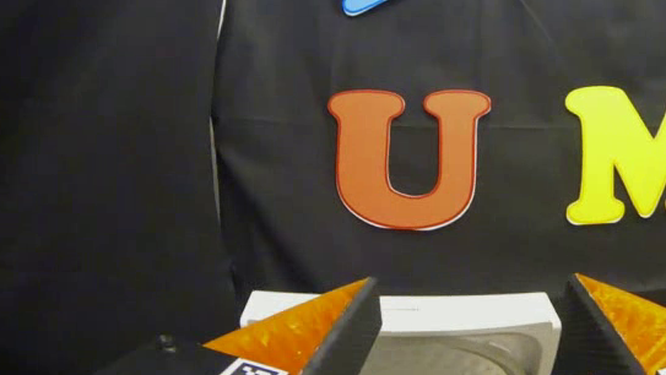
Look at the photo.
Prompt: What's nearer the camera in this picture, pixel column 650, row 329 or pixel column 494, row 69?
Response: Pixel column 650, row 329

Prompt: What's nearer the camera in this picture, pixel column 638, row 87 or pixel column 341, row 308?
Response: Pixel column 341, row 308

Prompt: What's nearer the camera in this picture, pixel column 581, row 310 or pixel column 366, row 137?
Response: Pixel column 581, row 310

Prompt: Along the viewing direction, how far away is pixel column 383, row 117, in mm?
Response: 699 millimeters

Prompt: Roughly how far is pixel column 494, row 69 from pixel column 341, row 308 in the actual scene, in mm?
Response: 618 millimeters

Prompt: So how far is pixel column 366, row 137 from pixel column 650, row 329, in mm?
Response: 651 millimeters

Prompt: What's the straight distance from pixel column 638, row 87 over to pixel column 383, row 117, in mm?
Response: 471 millimeters

